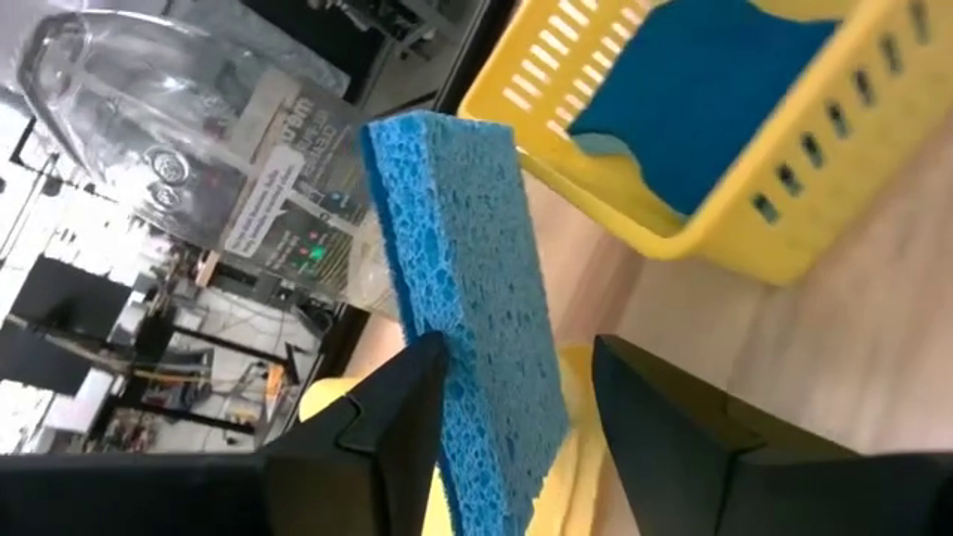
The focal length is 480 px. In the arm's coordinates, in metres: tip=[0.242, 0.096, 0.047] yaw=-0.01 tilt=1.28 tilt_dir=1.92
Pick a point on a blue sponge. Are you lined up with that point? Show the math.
Blue sponge: pixel (463, 319)
Where the gripper would land if it went straight down: (684, 436)
Gap right in the picture ~ -0.006 m
Gap up in the picture ~ 0.008 m
Picture right, in the arm's axes = (cos(yaw), sin(yaw)) = (cos(-0.01), sin(-0.01)) = (1.000, -0.010)
Picture up, in the arm's axes = (-sin(yaw), cos(yaw)) = (0.010, 1.000)
Move = gap right * picture right + gap up * picture up = -0.006 * (1.000, -0.010) + 0.008 * (0.010, 1.000) = (-0.006, 0.008) m
Goal = tip + move = (0.242, 0.096) + (-0.006, 0.008) = (0.236, 0.104) m
Distance to move = sqrt((-0.006)**2 + 0.008**2) = 0.010 m
Lined up (within 0.02 m)? 0.010 < 0.02, so yes
